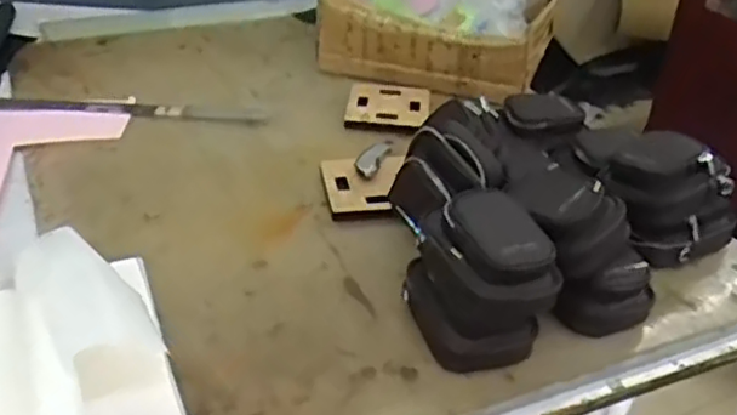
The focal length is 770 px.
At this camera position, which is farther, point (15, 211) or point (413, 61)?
point (413, 61)

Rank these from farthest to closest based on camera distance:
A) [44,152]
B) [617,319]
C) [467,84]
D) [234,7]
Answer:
[234,7] → [467,84] → [44,152] → [617,319]

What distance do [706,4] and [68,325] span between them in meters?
2.17

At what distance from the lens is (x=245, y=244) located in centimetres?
110.9

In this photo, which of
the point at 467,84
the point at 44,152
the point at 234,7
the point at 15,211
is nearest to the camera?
the point at 15,211

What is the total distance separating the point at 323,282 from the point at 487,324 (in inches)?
10.06

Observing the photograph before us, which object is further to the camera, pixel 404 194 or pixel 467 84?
pixel 467 84

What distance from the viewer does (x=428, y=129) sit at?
1.03 m

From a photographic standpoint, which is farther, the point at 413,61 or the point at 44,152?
the point at 413,61

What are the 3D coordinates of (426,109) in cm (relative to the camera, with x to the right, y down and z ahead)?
(10.8, -18.4, 144.7)

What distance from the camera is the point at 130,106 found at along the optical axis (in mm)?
1428

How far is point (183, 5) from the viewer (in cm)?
201.7

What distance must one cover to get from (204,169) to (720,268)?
814 mm

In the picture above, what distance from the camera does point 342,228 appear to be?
1.11 meters

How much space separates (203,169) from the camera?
125.9 cm

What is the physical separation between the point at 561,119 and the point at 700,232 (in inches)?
12.41

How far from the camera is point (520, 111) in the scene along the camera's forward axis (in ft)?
4.48

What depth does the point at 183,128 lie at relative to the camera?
1.37 m

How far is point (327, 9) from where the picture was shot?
1519 millimetres

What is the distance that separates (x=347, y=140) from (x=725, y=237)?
0.62m

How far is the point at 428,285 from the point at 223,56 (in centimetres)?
87.9

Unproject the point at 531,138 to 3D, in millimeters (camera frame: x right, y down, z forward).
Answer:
(275, -115, 1294)

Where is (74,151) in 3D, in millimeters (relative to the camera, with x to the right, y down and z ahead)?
(-480, -92, 1254)
